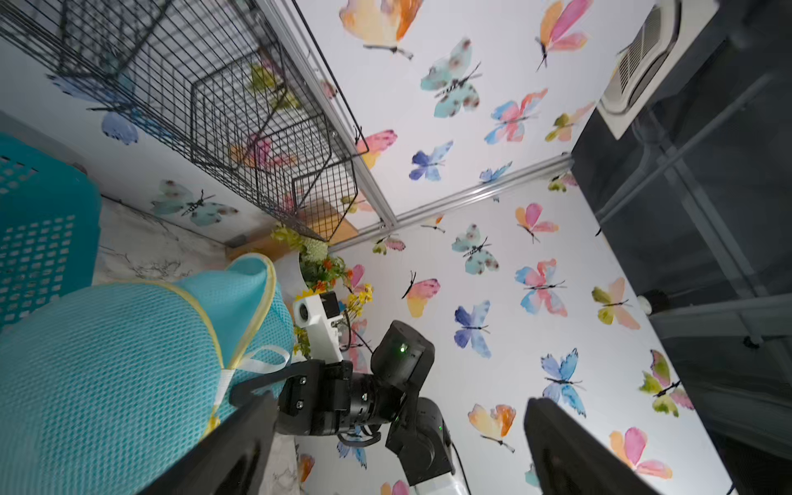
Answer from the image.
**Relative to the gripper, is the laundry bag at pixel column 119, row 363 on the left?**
yes

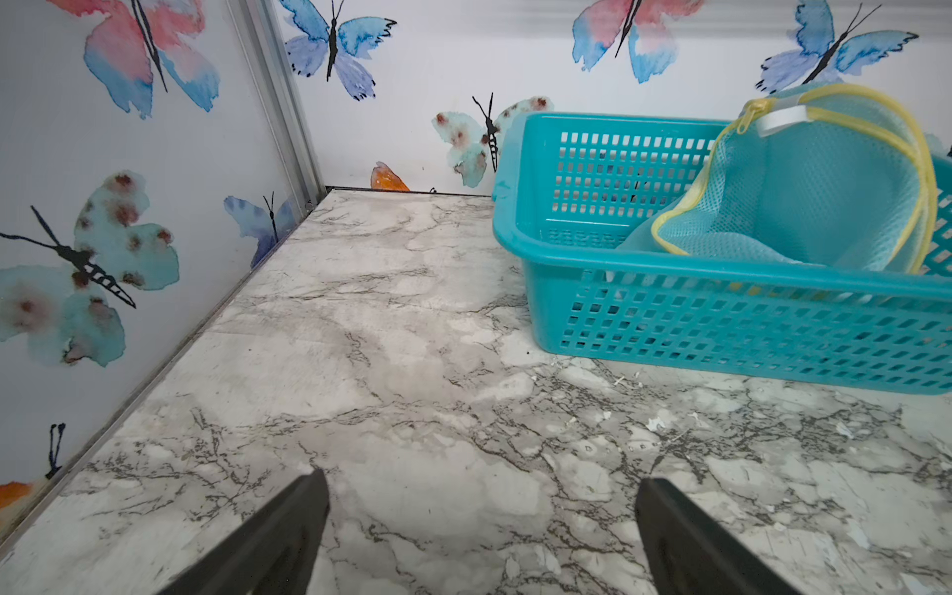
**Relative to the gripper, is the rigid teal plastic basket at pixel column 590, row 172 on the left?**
no

